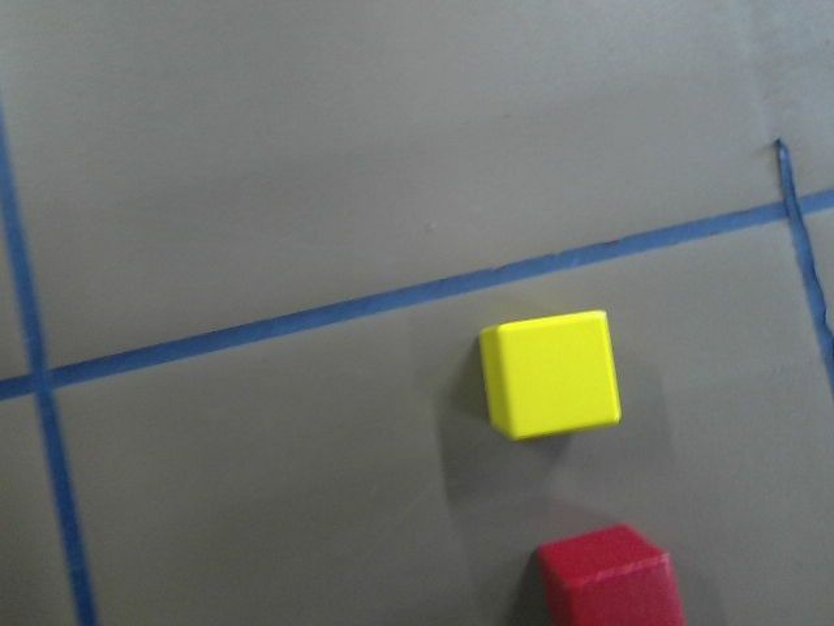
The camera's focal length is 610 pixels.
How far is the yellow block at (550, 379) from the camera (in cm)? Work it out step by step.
Real size ≈ 5.0 cm
Endpoints: (541, 319), (558, 431)
Size in pixels = √((558 - 541)² + (431 - 319)²) = 113 px
Depth = focal length × real size / size in pixels = 610 × 5.0 / 113 = 27.0 cm
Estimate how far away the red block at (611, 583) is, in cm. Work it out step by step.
Real size ≈ 6.1 cm
Endpoints: (547, 598), (673, 570)
Size in pixels = √((673 - 547)² + (598 - 570)²) = 129 px
Depth = focal length × real size / size in pixels = 610 × 6.1 / 129 = 28.8 cm
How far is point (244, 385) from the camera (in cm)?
30.7
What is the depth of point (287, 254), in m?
0.312
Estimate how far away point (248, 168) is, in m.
0.313
